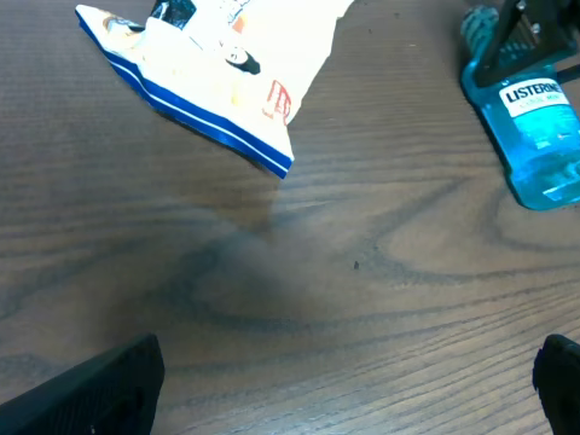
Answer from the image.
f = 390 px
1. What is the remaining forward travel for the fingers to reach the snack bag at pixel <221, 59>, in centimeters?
15.0 centimeters.
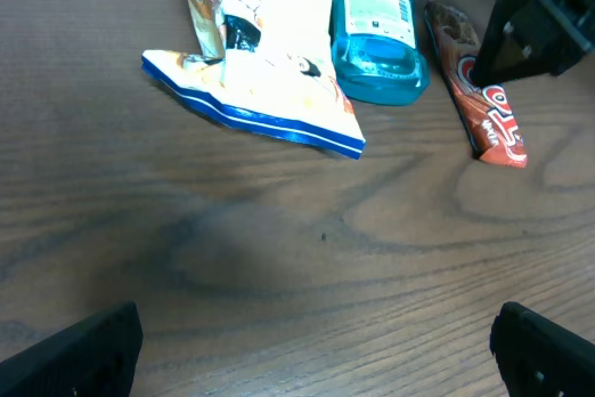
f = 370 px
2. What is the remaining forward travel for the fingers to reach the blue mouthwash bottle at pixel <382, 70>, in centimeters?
20.6 centimeters.
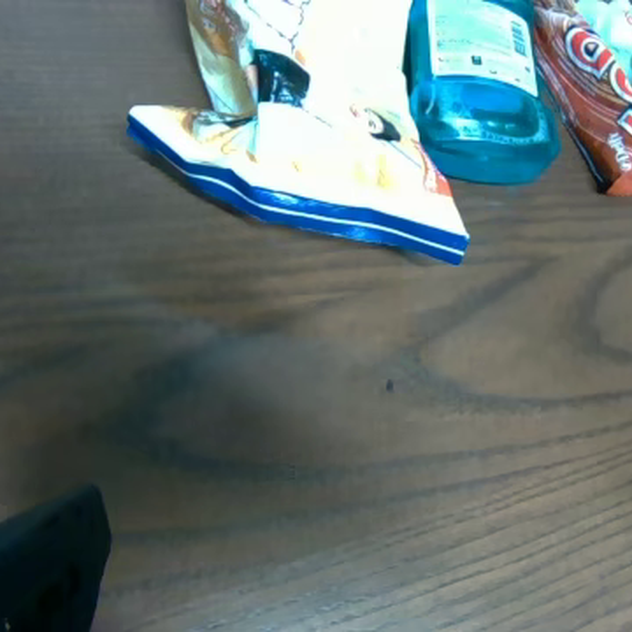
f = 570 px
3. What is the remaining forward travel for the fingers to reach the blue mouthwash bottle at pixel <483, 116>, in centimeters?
21.7 centimeters.
